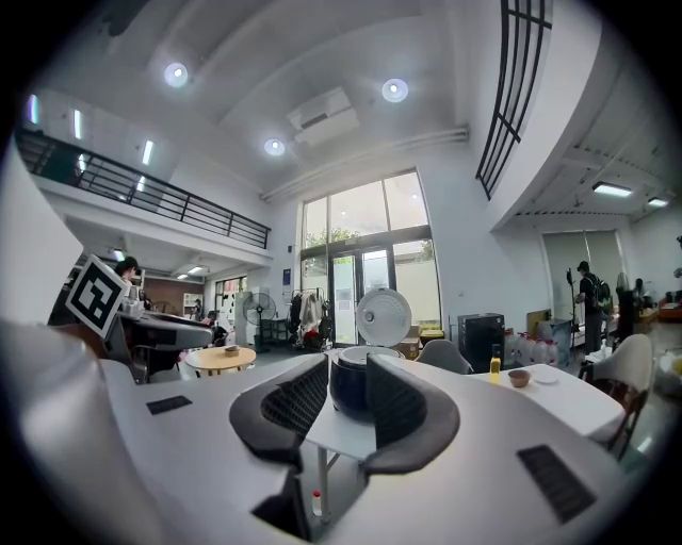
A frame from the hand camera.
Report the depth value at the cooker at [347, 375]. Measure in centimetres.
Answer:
50
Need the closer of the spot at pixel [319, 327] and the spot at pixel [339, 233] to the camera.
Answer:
spot at pixel [319, 327]
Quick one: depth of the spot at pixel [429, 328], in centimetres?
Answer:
332
